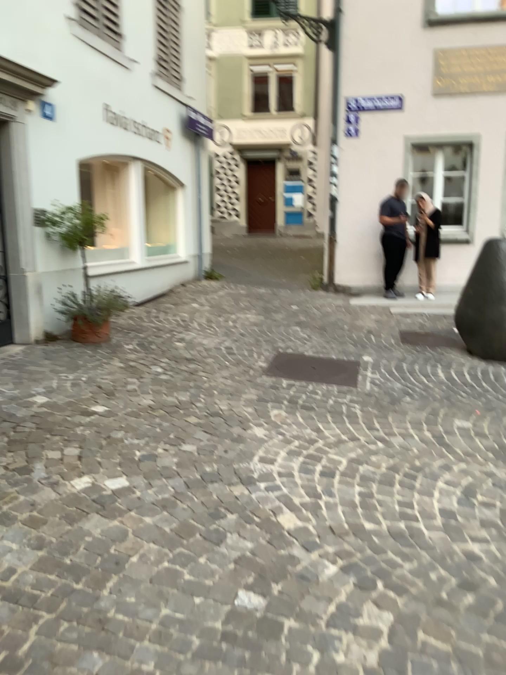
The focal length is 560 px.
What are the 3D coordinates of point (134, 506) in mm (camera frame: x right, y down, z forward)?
(-556, 793, 2586)

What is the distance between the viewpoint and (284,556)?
2338 millimetres

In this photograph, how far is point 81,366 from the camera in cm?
472

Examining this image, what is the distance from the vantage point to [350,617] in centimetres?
203

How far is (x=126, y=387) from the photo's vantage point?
14.0ft

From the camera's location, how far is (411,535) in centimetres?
262

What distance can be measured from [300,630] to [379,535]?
2.55 feet

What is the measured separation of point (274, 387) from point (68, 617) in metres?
2.83

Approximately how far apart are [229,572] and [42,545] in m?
0.77

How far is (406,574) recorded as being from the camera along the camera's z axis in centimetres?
232

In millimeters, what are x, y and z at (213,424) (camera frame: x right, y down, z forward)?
(-269, 589, 3684)

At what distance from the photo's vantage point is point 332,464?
3250mm

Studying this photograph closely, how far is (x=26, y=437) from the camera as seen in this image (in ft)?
10.5

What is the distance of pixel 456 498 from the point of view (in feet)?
9.92

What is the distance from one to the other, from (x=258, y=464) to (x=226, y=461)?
18 centimetres

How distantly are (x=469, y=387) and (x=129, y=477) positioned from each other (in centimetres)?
328

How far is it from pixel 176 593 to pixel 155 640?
0.76ft

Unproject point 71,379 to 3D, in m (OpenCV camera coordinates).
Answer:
(-1.43, 0.34, 4.34)
